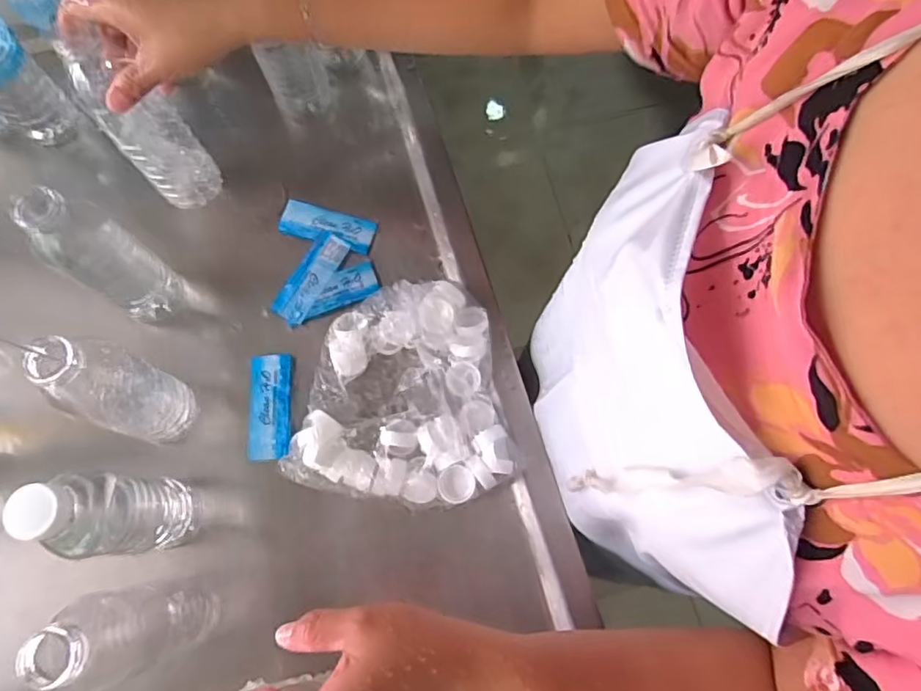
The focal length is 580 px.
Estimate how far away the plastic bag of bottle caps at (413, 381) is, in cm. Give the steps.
Opposite edges: (278, 462), (518, 462)
Physical span ≈ 21.1 cm
Apparent span = 518 − 278 = 240 px
Distance from the camera = focal length × physical span / apparent span = 580 × 21.1 / 240 = 51.0 cm
